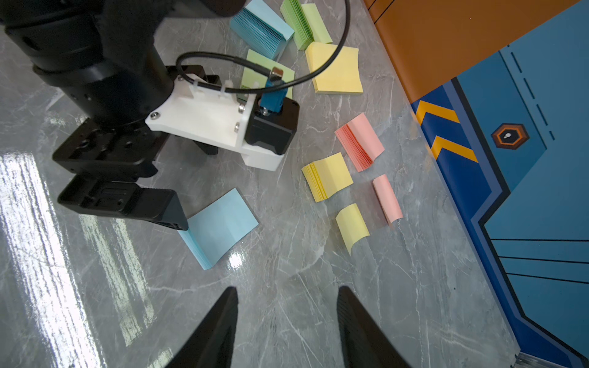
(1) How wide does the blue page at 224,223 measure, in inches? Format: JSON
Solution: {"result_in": 2}
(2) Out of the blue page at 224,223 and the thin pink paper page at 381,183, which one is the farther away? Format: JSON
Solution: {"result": "thin pink paper page"}
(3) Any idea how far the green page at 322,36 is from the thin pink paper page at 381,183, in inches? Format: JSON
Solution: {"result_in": 11}
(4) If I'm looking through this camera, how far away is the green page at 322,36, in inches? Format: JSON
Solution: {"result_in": 15}
